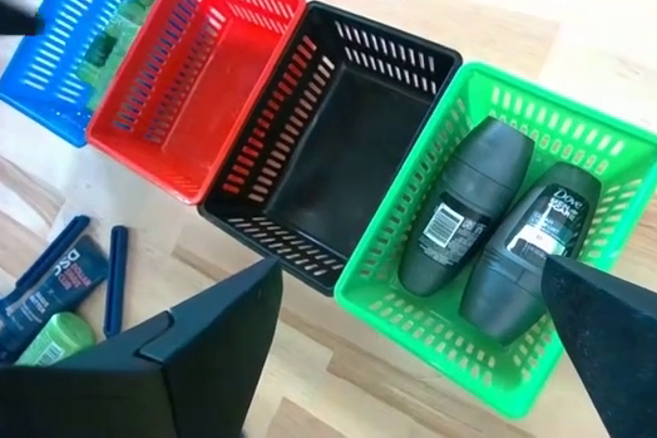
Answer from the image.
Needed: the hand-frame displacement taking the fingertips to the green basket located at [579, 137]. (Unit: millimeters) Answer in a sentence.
Move 96 millimeters to the right, 15 millimeters up and 128 millimeters forward.
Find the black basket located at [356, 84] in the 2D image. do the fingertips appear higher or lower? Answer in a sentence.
The fingertips are lower in the 2D image.
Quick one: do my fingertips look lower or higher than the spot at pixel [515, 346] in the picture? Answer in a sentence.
In the picture, the fingertips appear higher than the spot at pixel [515, 346].
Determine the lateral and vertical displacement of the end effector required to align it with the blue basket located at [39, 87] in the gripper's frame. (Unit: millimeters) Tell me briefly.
It's 300 millimeters to the left and 33 millimeters up.
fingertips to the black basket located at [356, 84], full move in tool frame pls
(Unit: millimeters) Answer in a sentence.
Travel 32 millimeters to the left, 37 millimeters up and 216 millimeters forward.
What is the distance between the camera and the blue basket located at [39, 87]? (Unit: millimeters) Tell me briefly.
Around 338 millimeters.
